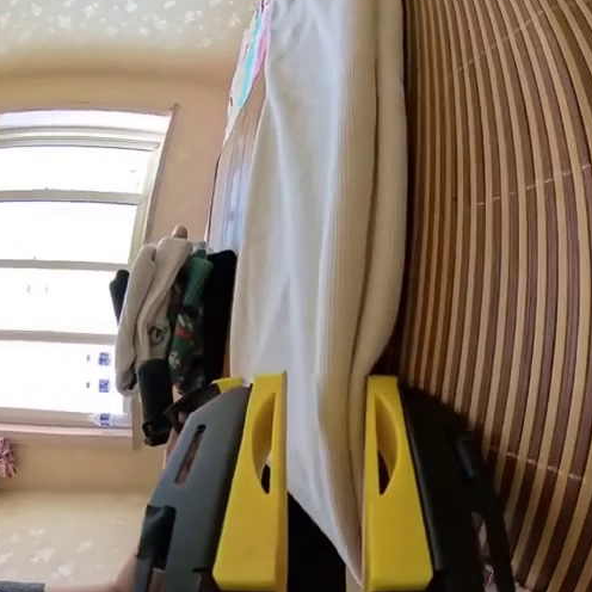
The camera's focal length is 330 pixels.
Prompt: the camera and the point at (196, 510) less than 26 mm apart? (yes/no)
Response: No

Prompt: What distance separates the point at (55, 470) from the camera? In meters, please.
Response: 1.557

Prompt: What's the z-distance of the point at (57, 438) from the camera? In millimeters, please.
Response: 1594

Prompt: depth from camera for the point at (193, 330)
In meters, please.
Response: 0.722

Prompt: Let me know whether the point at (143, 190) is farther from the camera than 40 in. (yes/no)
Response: Yes

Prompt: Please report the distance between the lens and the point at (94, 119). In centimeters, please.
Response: 188.5

